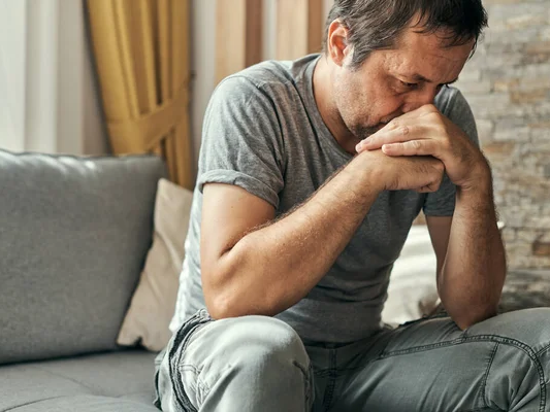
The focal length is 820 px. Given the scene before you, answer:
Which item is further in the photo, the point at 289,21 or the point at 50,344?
the point at 289,21

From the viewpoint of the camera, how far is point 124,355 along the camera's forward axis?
1.96 metres

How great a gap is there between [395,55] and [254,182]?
332 millimetres

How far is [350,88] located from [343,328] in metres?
0.44

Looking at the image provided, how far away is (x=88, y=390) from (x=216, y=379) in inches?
24.2

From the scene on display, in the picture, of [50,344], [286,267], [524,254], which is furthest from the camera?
[524,254]

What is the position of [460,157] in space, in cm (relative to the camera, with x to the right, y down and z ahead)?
(31, -8, 139)

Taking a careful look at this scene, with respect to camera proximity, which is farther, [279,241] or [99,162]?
[99,162]

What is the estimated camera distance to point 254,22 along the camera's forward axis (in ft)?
8.42

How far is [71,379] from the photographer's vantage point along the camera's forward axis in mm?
1684

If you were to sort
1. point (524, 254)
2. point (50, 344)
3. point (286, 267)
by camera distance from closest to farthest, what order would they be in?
point (286, 267)
point (50, 344)
point (524, 254)

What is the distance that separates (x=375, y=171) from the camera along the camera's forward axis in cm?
132

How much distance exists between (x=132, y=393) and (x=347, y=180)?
65cm

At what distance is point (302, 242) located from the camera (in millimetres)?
1270

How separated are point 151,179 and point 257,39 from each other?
0.68m

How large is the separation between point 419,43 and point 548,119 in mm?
873

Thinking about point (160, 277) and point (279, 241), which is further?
point (160, 277)

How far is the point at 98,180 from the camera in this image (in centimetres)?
201

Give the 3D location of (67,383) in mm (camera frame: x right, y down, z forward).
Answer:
(-414, 355, 1634)

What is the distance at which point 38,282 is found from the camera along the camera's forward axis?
1.82 m

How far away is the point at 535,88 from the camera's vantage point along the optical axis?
2132mm

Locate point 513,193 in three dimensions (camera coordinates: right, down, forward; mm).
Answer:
(627, -34, 2154)

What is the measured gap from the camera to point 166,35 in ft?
8.51
